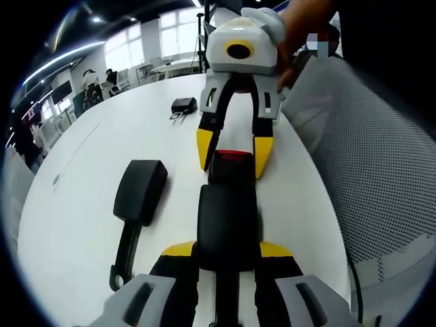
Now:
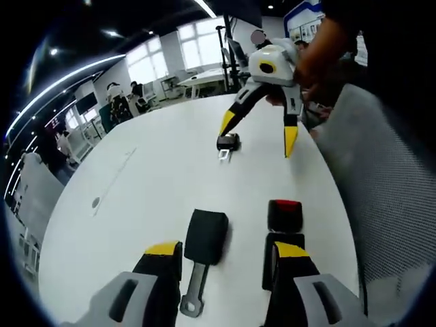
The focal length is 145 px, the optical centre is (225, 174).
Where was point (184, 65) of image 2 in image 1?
[161, 52]
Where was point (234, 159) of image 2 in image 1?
[187, 122]
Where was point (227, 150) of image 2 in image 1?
[181, 113]
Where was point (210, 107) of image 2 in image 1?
[177, 85]
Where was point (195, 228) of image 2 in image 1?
[128, 181]
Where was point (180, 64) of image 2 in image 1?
[157, 52]
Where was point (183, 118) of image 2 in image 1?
[147, 95]
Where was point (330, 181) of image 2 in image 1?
[297, 140]
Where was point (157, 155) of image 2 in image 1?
[115, 126]
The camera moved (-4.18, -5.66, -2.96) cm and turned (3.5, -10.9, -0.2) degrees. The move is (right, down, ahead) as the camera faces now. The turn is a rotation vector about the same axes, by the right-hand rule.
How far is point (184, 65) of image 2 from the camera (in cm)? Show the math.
Match in image 1: (161, 52)
Lens distortion: too large to triangulate
Estimated depth ≈ 310.8 cm
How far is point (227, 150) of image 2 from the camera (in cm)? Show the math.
Match in image 1: (181, 113)
Lens distortion: too large to triangulate
Estimated depth ≈ 32.2 cm
